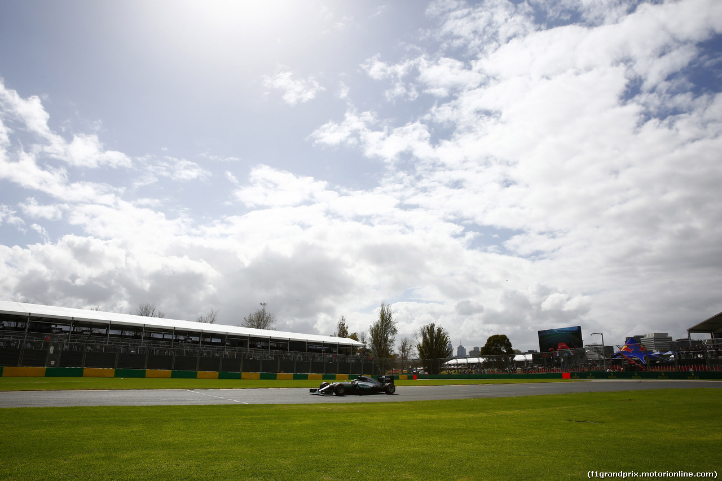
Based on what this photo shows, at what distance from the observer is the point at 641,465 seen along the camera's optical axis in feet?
22.5

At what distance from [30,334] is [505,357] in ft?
188

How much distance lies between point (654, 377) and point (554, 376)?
11.0 m

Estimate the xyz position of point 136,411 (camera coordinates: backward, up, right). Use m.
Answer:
(-12.59, -5.18, -6.81)

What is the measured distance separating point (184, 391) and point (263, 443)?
719 inches

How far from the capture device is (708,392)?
21266 millimetres

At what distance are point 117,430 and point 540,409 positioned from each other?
1334cm

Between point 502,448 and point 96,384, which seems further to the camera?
point 96,384

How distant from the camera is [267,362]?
51.2 meters

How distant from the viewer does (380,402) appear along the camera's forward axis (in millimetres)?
18812

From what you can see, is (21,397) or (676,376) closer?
(21,397)

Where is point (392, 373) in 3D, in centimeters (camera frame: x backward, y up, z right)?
(-6656, -2124, 511)

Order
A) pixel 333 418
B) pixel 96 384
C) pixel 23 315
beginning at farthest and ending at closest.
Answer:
pixel 23 315 → pixel 96 384 → pixel 333 418

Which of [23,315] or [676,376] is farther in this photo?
[23,315]

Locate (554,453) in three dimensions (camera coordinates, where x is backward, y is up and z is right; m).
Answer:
(-7.78, -3.98, 3.62)

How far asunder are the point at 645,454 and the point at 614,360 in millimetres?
46298

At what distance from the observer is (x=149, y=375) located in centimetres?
4003

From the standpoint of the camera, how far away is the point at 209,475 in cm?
600

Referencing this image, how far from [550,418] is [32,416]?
14.3m

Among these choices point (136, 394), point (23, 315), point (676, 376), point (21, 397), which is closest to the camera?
point (21, 397)

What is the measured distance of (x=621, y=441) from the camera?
8812mm

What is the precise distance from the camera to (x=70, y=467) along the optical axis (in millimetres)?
6195

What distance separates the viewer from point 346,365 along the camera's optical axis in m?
59.8
